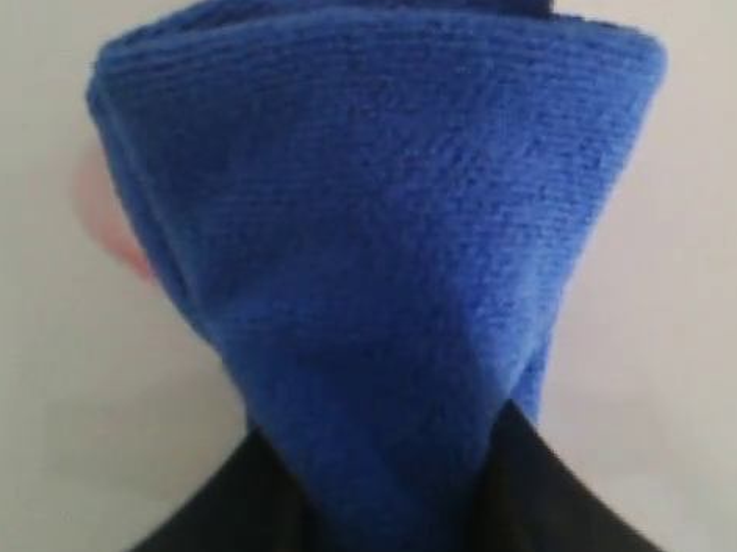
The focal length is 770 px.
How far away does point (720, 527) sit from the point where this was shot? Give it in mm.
139
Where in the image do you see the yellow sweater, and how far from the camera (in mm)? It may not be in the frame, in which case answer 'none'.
none
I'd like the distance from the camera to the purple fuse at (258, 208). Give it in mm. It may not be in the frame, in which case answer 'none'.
none
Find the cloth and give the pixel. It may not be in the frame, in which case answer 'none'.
(382, 188)
